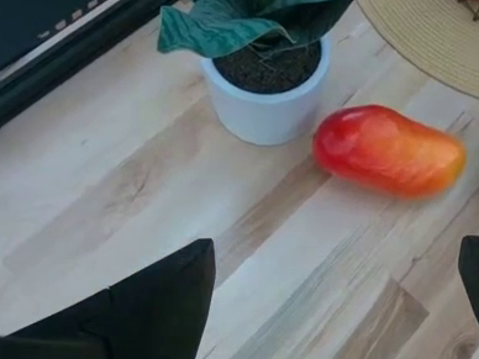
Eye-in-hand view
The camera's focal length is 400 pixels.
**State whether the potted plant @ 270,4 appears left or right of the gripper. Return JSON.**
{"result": "left"}

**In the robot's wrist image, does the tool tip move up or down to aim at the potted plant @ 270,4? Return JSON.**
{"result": "up"}

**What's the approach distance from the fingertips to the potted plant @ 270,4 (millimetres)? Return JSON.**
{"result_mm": 146}

